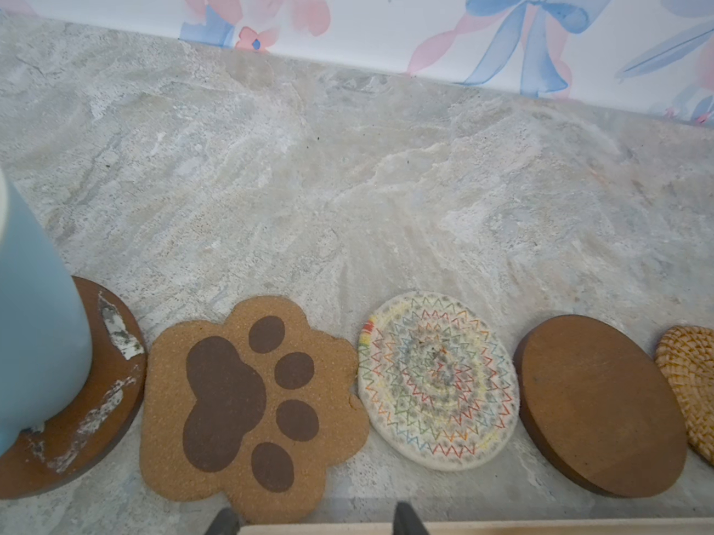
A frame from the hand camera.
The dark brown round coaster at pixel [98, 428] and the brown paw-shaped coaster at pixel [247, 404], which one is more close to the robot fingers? The brown paw-shaped coaster.
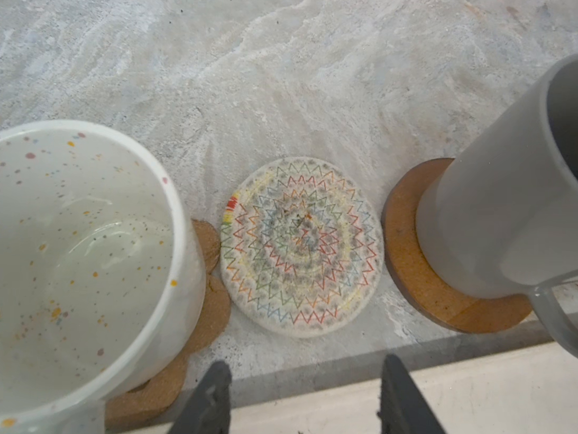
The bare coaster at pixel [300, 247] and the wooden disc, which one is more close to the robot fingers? The bare coaster.
